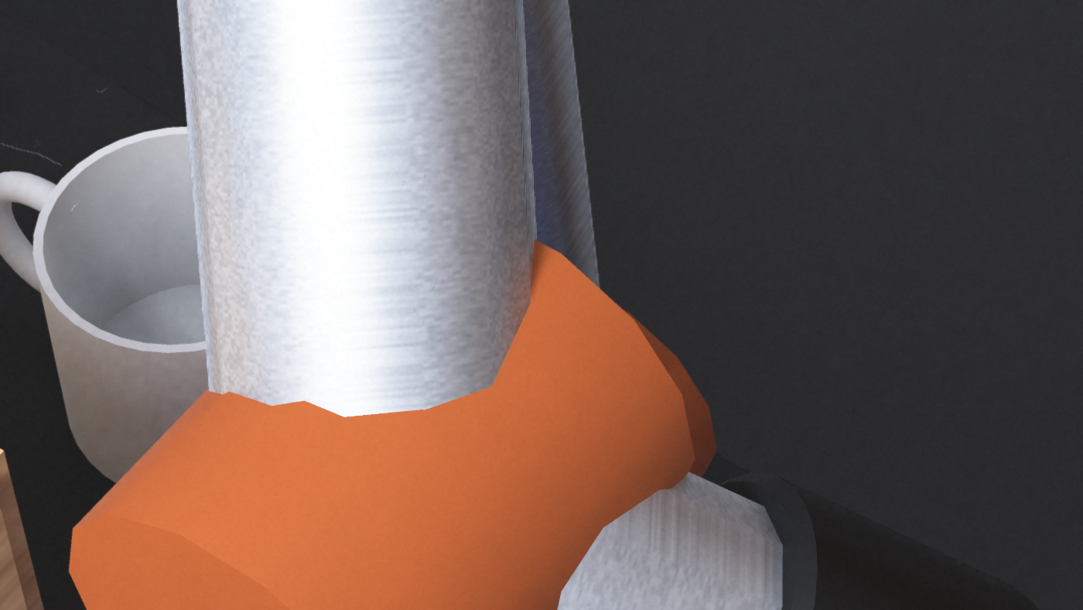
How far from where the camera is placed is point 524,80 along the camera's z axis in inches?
18.78

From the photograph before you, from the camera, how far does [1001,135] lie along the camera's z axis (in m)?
1.813

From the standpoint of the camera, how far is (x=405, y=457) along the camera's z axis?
45.3 centimetres

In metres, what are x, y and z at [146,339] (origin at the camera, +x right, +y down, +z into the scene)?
(-0.132, 0.012, 0.876)

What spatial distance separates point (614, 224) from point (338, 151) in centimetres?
131.1

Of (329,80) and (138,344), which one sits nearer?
(329,80)

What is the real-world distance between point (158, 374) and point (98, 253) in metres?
0.083

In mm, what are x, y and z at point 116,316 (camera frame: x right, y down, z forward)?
(-143, 4, 881)

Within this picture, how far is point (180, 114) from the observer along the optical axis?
181.2cm

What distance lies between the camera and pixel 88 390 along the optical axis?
31.85 inches

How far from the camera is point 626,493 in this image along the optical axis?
1.581ft

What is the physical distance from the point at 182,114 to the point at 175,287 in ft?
3.083

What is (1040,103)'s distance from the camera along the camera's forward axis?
183.2 centimetres

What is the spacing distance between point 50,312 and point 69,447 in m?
0.072

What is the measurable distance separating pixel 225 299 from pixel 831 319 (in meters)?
1.269

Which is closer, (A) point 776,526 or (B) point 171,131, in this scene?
(A) point 776,526

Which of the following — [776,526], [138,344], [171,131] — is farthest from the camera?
[171,131]

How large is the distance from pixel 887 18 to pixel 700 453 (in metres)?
1.193

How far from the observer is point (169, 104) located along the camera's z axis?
5.965 feet

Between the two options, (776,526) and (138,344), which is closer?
(776,526)

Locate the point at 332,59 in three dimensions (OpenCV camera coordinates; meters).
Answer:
(-0.036, -0.042, 0.446)

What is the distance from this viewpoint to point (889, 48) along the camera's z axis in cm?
186.3

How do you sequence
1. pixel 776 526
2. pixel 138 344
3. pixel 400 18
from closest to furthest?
pixel 400 18 < pixel 776 526 < pixel 138 344
